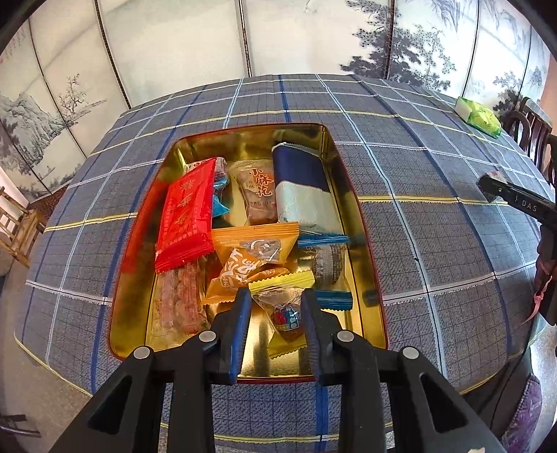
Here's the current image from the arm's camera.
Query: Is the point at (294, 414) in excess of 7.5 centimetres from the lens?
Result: yes
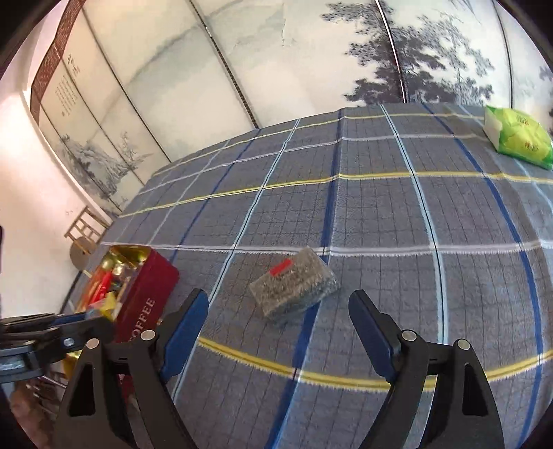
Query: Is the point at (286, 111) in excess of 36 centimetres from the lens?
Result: yes
